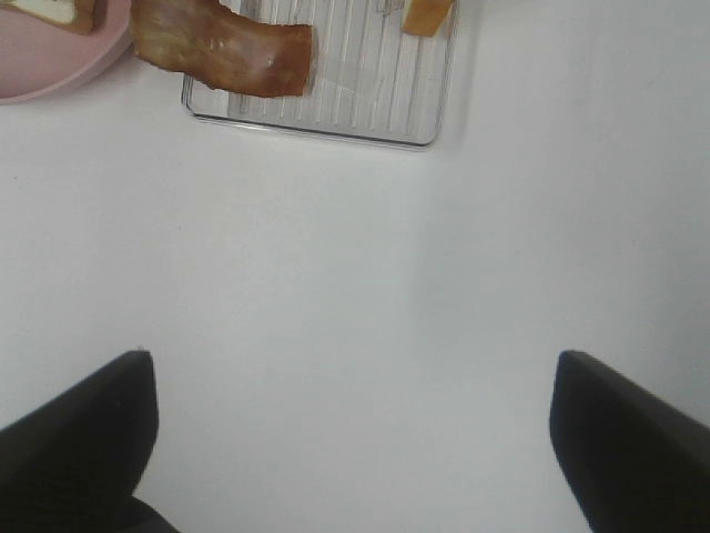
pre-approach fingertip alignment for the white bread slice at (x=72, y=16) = 0.152 m to the left; 0.081 m up
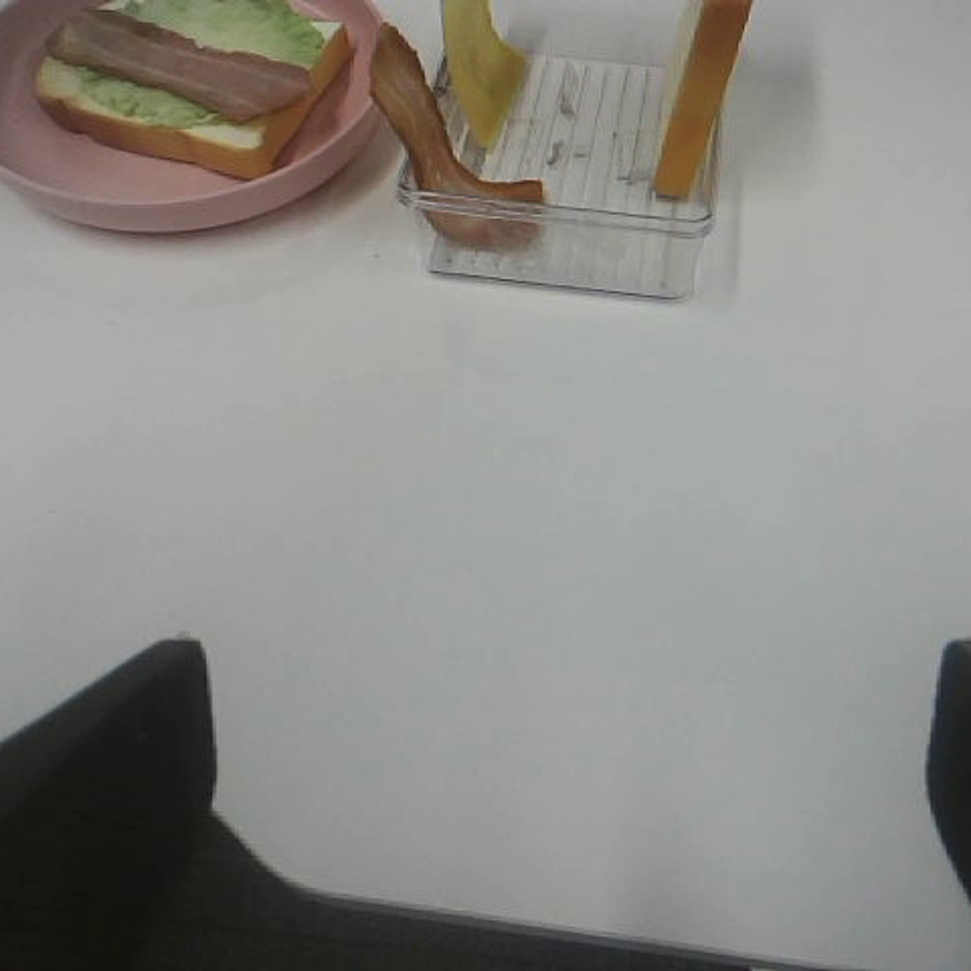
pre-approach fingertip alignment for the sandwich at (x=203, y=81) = 0.162 m to the left; 0.063 m up
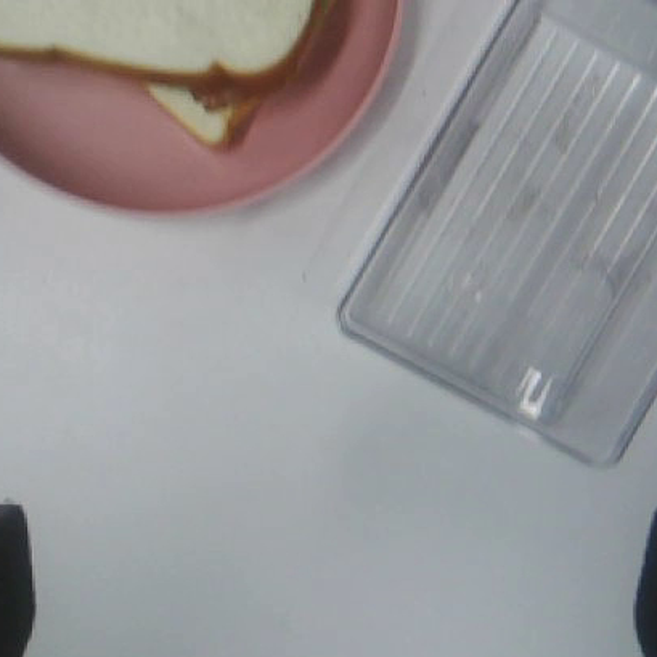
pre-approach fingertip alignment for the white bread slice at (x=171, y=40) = 0.061 m to the left; 0.075 m up
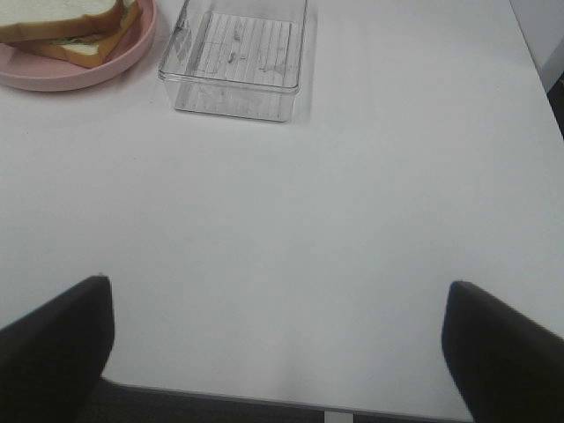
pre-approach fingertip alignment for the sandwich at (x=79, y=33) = 0.195 m to the left; 0.066 m up
